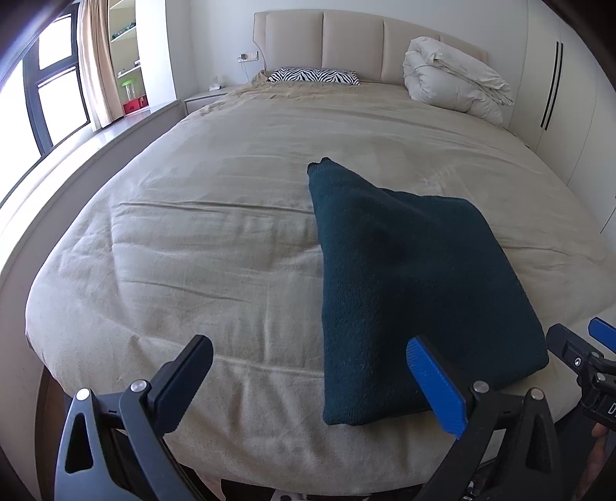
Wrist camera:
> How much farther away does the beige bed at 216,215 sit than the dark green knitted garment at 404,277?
108 millimeters
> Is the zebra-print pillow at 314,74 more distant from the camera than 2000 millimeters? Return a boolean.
false
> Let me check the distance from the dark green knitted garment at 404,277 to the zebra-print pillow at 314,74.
1578 millimeters
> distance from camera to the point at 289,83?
1112 millimeters
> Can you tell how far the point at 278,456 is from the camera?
135 millimeters
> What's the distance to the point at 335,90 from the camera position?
971 millimeters
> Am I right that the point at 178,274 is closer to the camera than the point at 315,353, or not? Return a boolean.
false
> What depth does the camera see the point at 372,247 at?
198 millimeters
